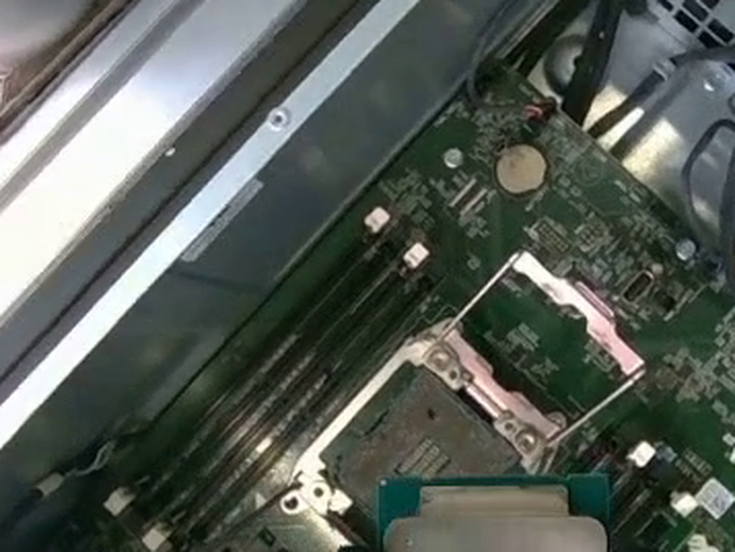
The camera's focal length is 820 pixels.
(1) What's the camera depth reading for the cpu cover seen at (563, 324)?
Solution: 0.323 m.
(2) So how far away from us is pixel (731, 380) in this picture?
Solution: 0.314 m.
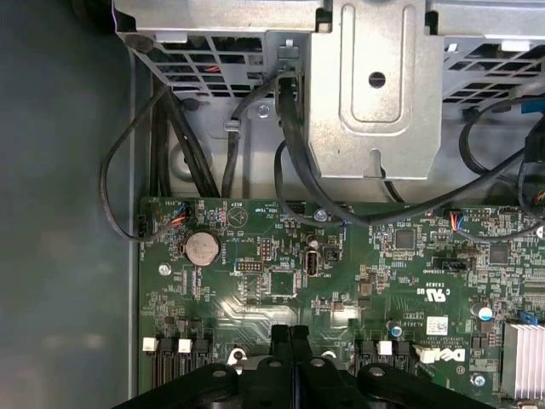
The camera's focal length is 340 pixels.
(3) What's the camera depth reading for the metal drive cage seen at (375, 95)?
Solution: 0.121 m.
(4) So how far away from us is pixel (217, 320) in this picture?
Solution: 0.208 m.
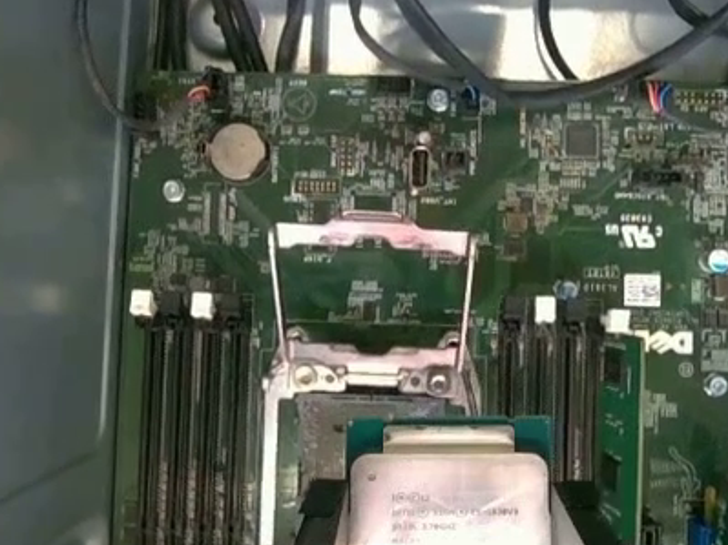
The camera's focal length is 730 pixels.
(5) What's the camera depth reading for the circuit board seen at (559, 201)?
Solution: 0.254 m.
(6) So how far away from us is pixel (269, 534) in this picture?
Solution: 0.259 m.
